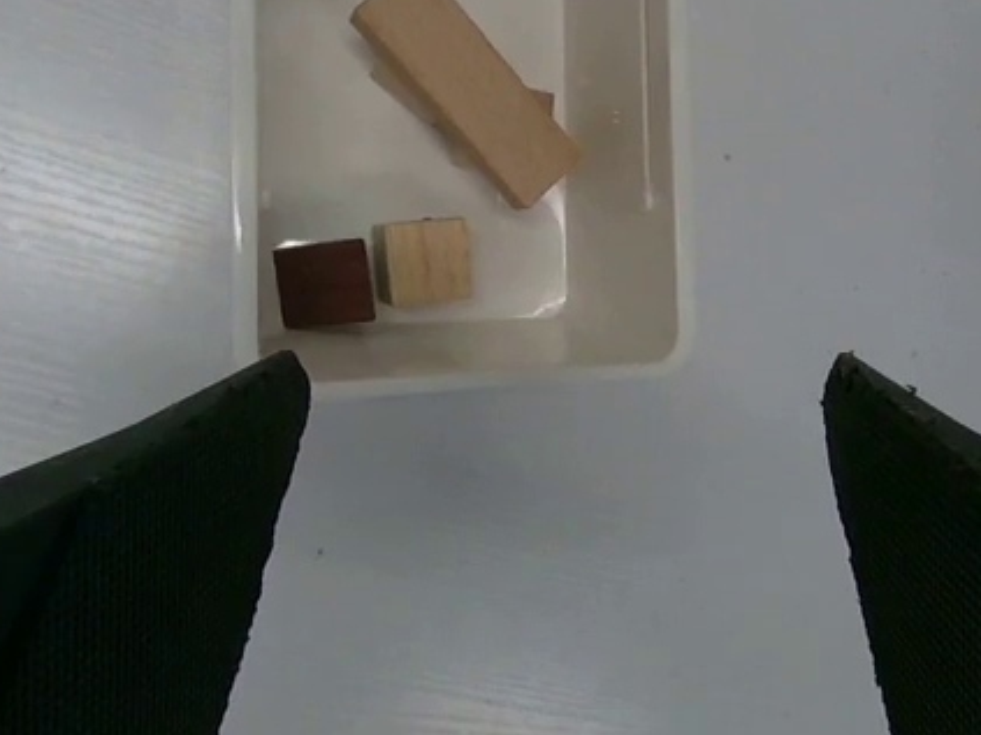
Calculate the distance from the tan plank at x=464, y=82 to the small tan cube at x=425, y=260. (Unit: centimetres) about 6.4 cm
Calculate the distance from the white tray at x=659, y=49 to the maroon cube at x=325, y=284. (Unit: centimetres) about 14.2 cm
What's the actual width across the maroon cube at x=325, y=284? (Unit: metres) about 0.034 m
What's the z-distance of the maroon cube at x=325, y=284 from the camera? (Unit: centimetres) about 32.4 cm
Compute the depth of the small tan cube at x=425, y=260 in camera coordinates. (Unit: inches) about 12.7 in
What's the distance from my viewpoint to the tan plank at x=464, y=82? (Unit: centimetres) about 31.2 cm
